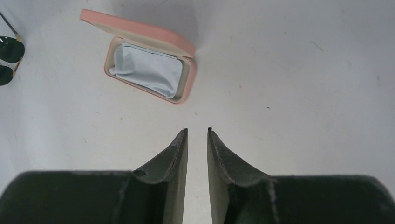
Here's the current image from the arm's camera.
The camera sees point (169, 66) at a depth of 29.7 cm.
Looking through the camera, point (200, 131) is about 29.9 cm away.
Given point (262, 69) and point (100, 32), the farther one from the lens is point (100, 32).
